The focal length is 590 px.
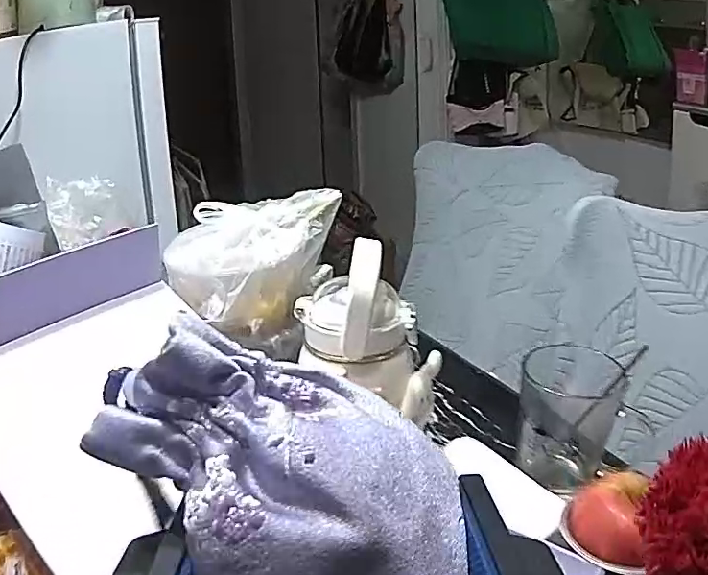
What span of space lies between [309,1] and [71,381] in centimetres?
308.8

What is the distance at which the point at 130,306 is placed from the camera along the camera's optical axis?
475 millimetres

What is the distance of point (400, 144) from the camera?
228.2cm

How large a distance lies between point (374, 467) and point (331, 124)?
3.145m

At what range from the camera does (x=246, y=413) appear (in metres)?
0.092

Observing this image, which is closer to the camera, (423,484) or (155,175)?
(423,484)

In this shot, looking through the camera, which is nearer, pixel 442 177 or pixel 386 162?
pixel 442 177

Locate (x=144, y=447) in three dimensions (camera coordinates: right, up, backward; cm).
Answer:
(-3.4, -2.6, -9.0)

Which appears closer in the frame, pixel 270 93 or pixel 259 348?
pixel 259 348

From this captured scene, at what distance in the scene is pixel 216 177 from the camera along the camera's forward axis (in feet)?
12.638

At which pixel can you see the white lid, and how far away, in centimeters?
(67, 450), 35.3 centimeters

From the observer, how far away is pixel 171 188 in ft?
3.412

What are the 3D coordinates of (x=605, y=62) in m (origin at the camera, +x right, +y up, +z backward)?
(1.082, 0.979, -2.245)

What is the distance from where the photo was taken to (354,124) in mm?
2627

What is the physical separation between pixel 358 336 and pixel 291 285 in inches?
5.56

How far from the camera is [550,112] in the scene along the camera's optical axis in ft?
7.583

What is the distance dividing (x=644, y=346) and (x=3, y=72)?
1.011m

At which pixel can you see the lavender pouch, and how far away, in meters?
(317,528), 0.080 meters

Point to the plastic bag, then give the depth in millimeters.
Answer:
(248,257), 516 millimeters

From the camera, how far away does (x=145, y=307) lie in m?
0.480

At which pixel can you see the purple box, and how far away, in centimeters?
(38,286), 41.4 centimeters

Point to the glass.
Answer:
(571, 417)
